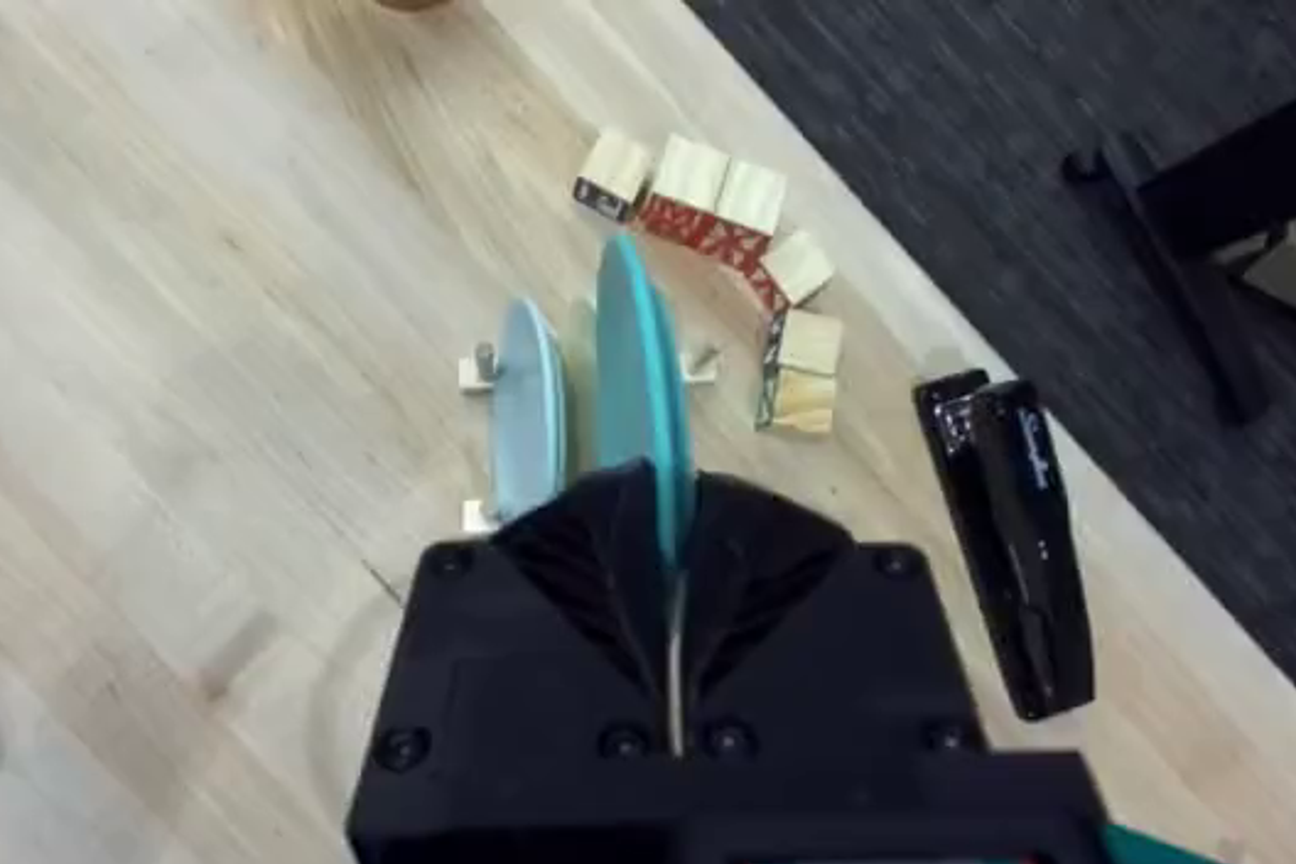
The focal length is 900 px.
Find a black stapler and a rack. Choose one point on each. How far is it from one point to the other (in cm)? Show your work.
Black stapler: pixel (1012, 531), depth ≈ 44.3 cm
Rack: pixel (474, 371), depth ≈ 42.6 cm
Gap across the image ≈ 27.3 cm
Depth gap = 44.3 − 42.6 = 1.7 cm
Straight-line distance = √(gap across the image² + depth gap²) = √(27.3² + 1.7²) = 27.4 cm
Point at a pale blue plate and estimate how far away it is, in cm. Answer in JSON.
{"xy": [524, 430], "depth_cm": 37.5}
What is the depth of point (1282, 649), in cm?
147.4
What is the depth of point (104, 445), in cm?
40.7
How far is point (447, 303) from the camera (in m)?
0.443
